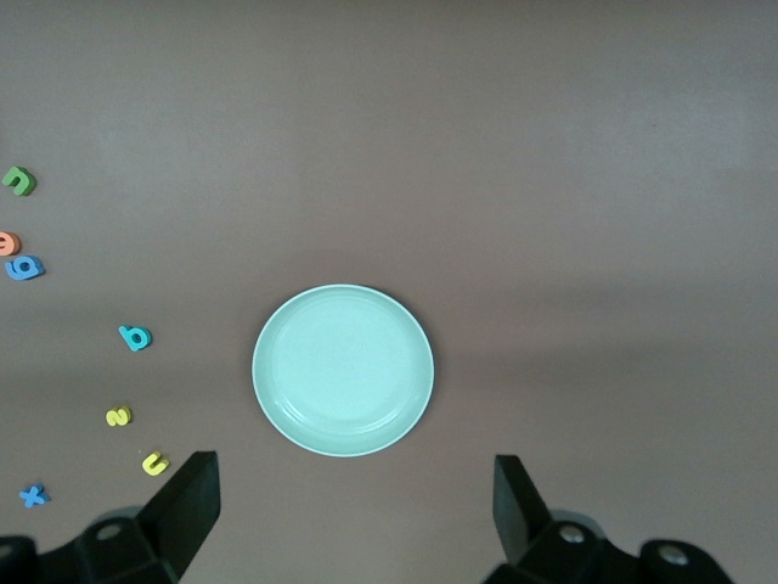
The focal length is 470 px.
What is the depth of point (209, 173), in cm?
49.7
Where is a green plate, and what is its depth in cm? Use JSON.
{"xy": [343, 371], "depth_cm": 53.6}
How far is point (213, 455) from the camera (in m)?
0.148
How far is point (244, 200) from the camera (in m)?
0.502
